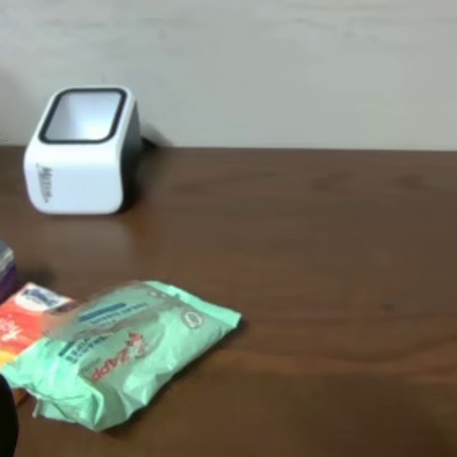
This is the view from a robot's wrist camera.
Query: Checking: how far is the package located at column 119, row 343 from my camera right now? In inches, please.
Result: 11.7 inches.
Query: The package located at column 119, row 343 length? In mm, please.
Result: 111 millimetres.
